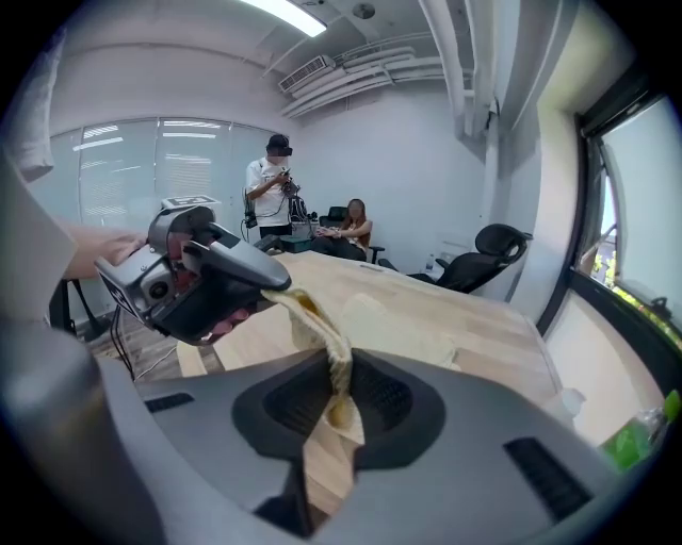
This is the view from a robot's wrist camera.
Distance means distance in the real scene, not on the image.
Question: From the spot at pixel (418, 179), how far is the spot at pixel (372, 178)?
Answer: approx 61 centimeters

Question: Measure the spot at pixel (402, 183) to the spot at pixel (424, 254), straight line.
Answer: My estimate is 92 centimeters.

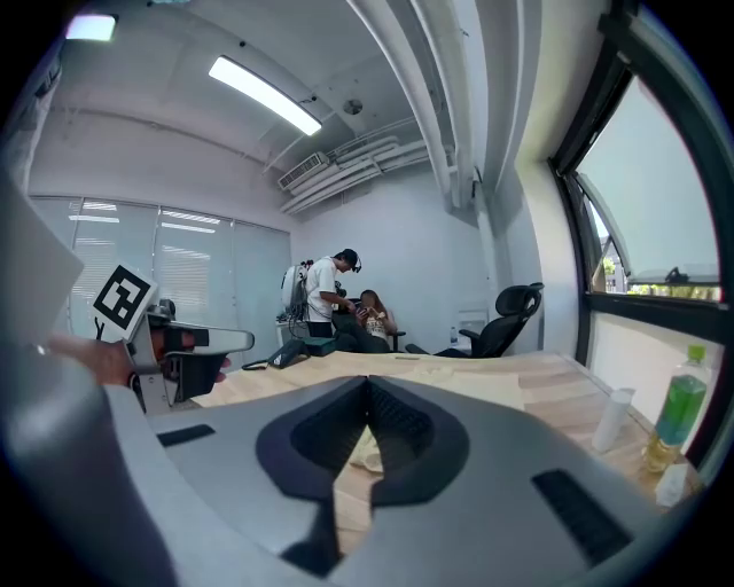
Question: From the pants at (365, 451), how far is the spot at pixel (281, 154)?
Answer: approx 290 centimeters

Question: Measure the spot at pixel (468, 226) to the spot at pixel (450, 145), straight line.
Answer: My estimate is 100 centimeters.

